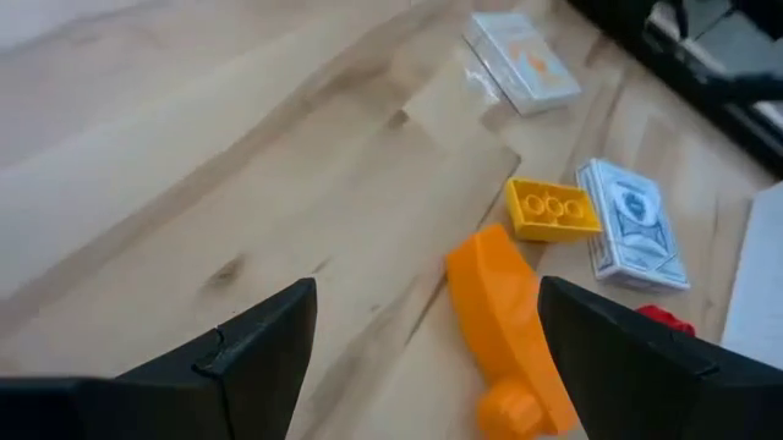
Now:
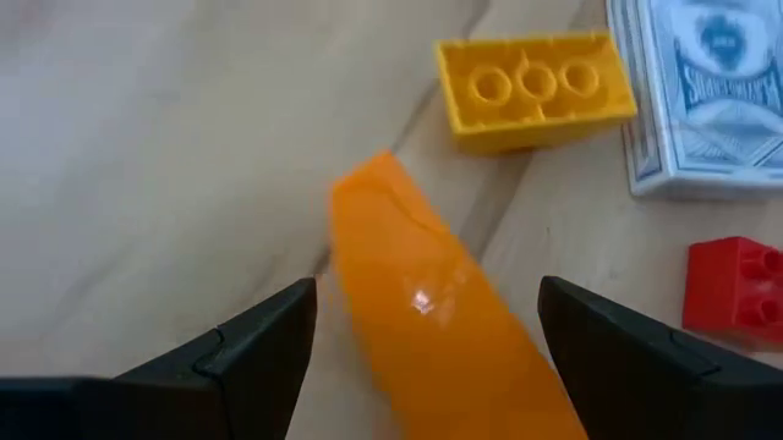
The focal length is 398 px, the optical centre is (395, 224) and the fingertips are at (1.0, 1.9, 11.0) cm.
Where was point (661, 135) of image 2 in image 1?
[611, 245]
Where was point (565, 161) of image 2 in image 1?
[561, 254]
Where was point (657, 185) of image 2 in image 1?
[610, 272]
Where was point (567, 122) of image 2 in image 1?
[570, 228]
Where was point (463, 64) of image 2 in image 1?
[521, 190]
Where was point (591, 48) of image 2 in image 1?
[578, 195]
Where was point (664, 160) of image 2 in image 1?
[614, 258]
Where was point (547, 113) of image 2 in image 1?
[559, 223]
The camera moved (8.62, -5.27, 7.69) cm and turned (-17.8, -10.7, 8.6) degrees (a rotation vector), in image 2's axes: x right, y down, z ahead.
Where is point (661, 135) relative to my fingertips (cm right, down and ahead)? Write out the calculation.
Match in image 1: (611, 245)
Lens distortion: small
With the camera's turn undone = (611, 245) rotated by (17.8, 10.7, -8.6) degrees = (725, 67)
Shift in y = 67 - 135 = -68 px
Pixels from centre = 67 - 224 = -157 px
Depth = (focal length × move down - pixels from centre × move ahead) / shift = (398 × (-5.27) - (-157) × 7.69) / (-68) = (-2097.46 - (-1207.33)) / (-68) = -890.13 / (-68) = 13.1 cm
Right of the camera ≈ 8.9 cm
Down from the camera ≈ -3.0 cm
Offset = (right, down, depth) - fingertips = (8.9, -3.0, 13.1) - (1.0, 1.9, 11.0) = (7.9, -4.9, 2.1) cm
Would the fingertips close on that exact spot? no
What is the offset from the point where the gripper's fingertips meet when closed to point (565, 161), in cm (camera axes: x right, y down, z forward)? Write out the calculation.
Match in image 1: (561, 254)
Lens distortion: small
With the camera's turn undone = (561, 254) rotated by (17.8, 10.7, -8.6) degrees = (659, 89)
Shift in x = 659 - 565 = 94 px
Pixels from centre = 659 - 395 = 264 px
Depth = (focal length × move right - pixels from centre × move ahead) / shift = (398 × 8.62 - 264 × 7.69) / 94 = (3430.76 - 2030.16) / 94 = 1400.6 / 94 = 14.9 cm
Right of the camera = (x - centre x) × depth / focal length = (565 - 395) × 14.9 / 398 = 6.4 cm
Down from the camera = (y - centre y) × depth / focal length = (161 - 224) × 14.9 / 398 = -2.4 cm
Offset = (right, down, depth) - fingertips = (6.4, -2.4, 14.9) - (1.0, 1.9, 11.0) = (5.4, -4.3, 3.9) cm
Would the fingertips close on that exact spot? no
